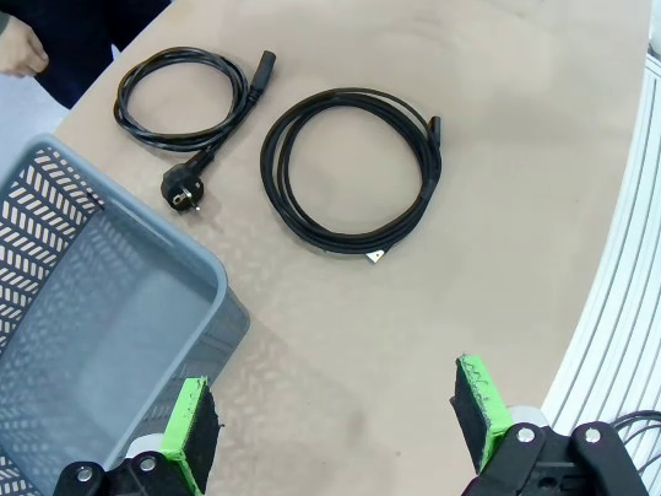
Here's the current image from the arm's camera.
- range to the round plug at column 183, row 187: 15.1 inches
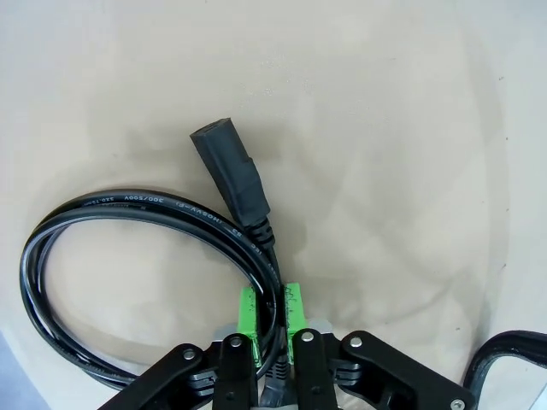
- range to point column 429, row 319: 7.2 inches
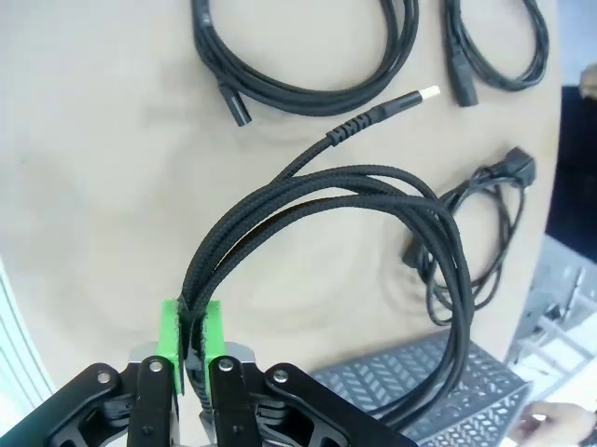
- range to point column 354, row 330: 10.8 inches
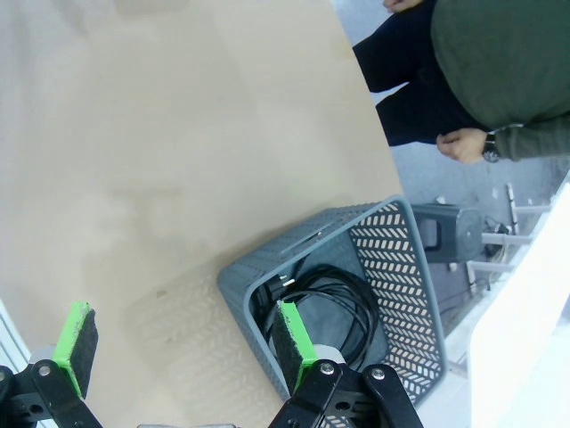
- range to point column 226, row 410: 14.7 inches
